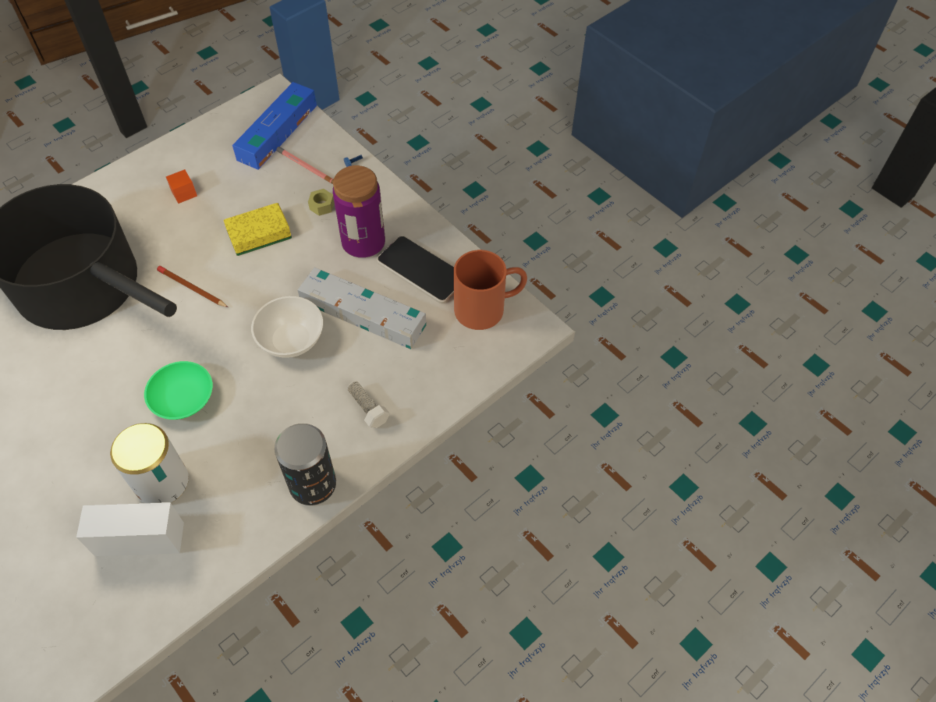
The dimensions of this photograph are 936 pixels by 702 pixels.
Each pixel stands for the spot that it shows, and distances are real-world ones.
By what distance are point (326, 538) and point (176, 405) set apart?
69.5cm

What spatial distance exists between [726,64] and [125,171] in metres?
1.431

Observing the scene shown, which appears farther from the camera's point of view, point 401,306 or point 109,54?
point 109,54

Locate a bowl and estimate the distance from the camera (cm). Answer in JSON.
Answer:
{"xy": [178, 390], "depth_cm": 131.7}

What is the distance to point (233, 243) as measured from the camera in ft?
4.716

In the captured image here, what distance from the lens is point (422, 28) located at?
2830 millimetres

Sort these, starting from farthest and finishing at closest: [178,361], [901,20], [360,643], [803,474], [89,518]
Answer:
1. [901,20]
2. [803,474]
3. [360,643]
4. [178,361]
5. [89,518]

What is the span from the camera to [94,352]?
135.7 centimetres

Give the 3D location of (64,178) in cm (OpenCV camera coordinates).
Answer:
(-111.5, -47.7, 246.8)

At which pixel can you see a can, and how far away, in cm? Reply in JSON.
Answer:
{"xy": [149, 463], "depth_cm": 113.6}

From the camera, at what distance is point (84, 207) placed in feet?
4.674

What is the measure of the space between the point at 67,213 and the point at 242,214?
0.275 meters

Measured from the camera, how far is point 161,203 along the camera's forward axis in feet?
4.990

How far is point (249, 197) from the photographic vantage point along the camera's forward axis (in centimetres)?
153.0

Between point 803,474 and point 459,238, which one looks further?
point 803,474

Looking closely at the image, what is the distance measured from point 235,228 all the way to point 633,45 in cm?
123.0

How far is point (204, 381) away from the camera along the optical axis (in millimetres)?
1317

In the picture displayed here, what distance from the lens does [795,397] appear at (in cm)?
210.7

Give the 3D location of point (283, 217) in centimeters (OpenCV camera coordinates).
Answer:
(-30.3, -22.0, 146.8)
